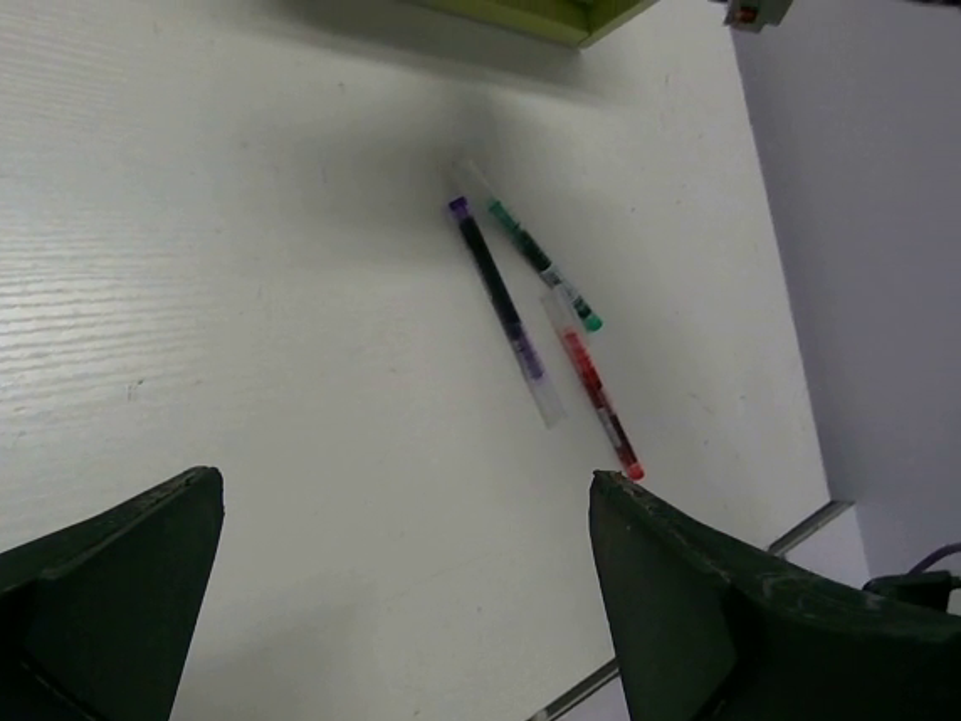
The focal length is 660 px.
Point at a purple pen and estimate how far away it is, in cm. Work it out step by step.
Location: (526, 353)
Edge pixels: (455, 201), (556, 421)
Apparent span = sqrt((556 - 455)^2 + (421 - 201)^2) = 242 px
Actual span ≈ 14.2 cm
Distance = focal length * actual span / apparent span = 660 * 14.2 / 242 = 38.7 cm
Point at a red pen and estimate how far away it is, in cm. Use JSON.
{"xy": [556, 303], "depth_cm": 41.5}
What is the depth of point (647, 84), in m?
0.532
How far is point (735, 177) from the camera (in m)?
0.617
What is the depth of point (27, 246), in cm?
22.8
